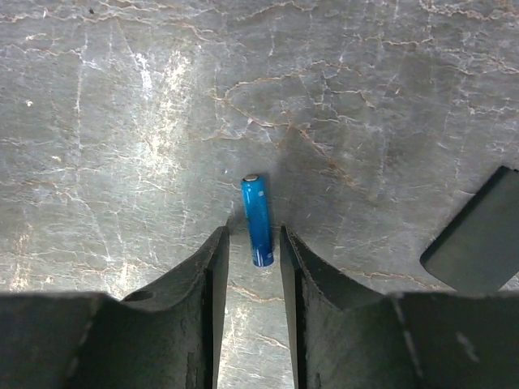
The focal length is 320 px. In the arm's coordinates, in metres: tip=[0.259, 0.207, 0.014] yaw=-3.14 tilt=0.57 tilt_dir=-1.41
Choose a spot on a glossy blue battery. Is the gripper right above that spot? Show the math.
Glossy blue battery: pixel (253, 184)
Where the gripper would land: (253, 233)
Gap right in the image ≈ 0.000 m
Gap up in the image ≈ 0.025 m
Image right, in the arm's axes = (cos(yaw), sin(yaw)) = (cos(-3.14), sin(-3.14)) = (-1.000, -0.002)
Image up, in the arm's axes = (-sin(yaw), cos(yaw)) = (0.002, -1.000)
Move = gap right × image right + gap up × image up = 0.000 × (-1.000, -0.002) + 0.025 × (0.002, -1.000) = (0.000, -0.025) m
Target = tip + move = (0.259, 0.207) + (0.000, -0.025) = (0.259, 0.182) m
Length of the move = √(0.000² + (-0.025)²) = 0.025 m
Lined up (within 0.02 m)? 0.025 ≥ 0.02, so no
